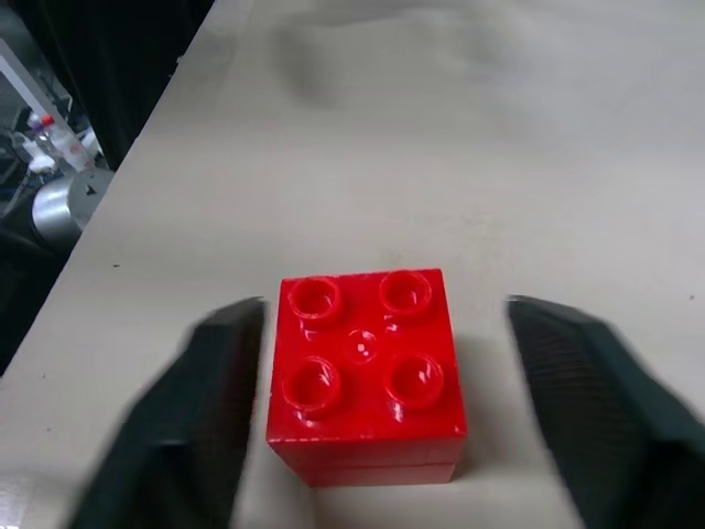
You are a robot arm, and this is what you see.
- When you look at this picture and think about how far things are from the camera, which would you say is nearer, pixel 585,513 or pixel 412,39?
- pixel 585,513
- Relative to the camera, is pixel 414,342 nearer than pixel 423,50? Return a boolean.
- true
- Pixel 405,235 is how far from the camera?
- about 5.2 inches
